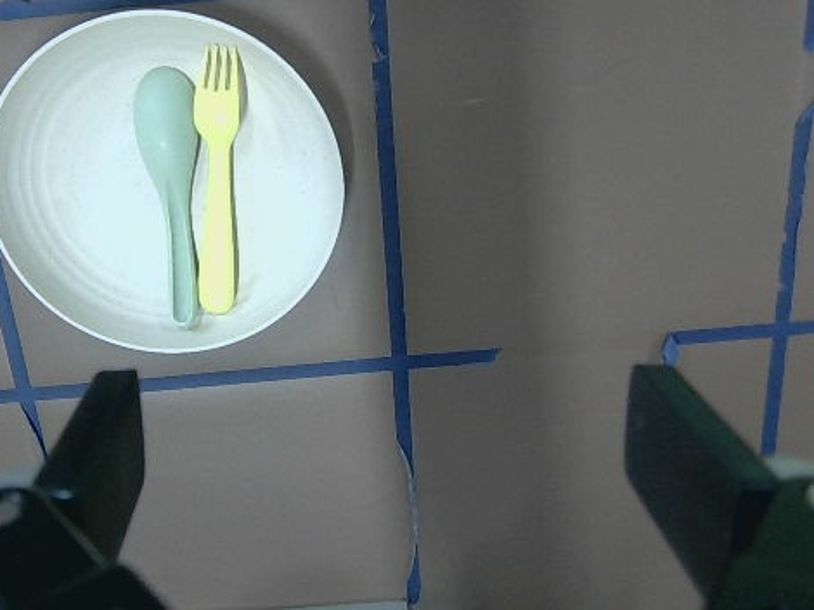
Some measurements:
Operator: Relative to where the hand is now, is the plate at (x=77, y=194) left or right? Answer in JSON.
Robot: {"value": "left"}
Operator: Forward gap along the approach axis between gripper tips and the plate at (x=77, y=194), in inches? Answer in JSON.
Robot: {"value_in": 12.1}
